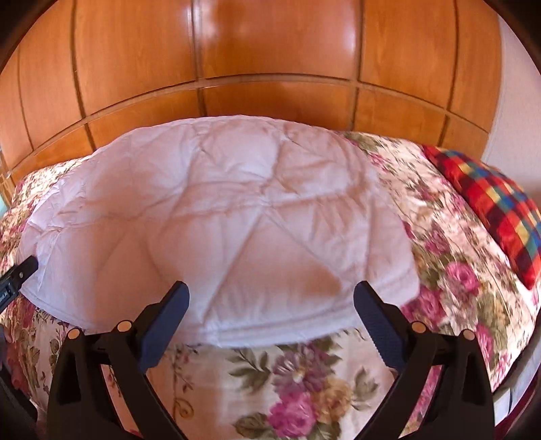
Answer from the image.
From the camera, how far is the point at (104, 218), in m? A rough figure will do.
I'd estimate 0.15 metres.
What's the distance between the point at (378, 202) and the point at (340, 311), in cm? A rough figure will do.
Roughly 10 centimetres in a straight line.
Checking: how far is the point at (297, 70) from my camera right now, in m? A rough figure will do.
About 0.39 metres from the camera.
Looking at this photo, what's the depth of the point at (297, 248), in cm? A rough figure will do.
It's 13 centimetres away.
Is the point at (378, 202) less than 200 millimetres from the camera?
Yes
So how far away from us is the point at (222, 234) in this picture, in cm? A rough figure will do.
14 centimetres, roughly.
